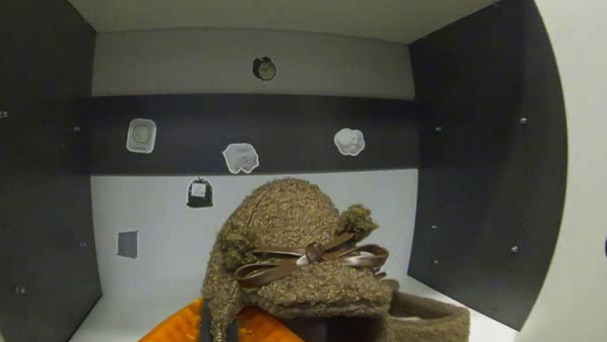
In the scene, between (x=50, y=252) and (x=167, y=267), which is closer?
(x=50, y=252)

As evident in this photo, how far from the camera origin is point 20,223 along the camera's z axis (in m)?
0.17

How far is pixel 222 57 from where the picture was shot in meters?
0.38

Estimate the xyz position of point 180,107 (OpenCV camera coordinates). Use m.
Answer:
(-0.150, -0.089, 0.366)

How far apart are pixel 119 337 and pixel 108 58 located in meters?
0.40

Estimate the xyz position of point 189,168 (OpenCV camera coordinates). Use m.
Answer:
(-0.141, -0.002, 0.379)

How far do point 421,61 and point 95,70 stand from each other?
0.46m

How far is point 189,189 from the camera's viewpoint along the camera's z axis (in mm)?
382

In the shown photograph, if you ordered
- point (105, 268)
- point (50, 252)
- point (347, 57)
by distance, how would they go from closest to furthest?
point (50, 252)
point (105, 268)
point (347, 57)

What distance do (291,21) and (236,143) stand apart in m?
0.20

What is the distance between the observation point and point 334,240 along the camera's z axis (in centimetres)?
14.7

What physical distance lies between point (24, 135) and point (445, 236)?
0.50 meters

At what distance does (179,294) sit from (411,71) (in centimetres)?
51.2

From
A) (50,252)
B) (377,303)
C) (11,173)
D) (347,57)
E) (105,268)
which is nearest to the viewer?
(377,303)

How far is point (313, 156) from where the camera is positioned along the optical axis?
43.3cm

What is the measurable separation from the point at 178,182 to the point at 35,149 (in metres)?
0.19

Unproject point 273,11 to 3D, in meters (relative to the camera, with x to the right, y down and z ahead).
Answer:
(-0.025, -0.218, 0.344)

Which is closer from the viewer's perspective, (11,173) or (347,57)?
(11,173)

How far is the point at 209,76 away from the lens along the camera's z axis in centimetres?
37.5

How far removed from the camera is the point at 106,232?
35.3 centimetres

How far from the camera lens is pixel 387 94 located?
460 millimetres

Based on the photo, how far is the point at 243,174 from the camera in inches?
15.87

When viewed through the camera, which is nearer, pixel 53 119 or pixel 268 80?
pixel 53 119
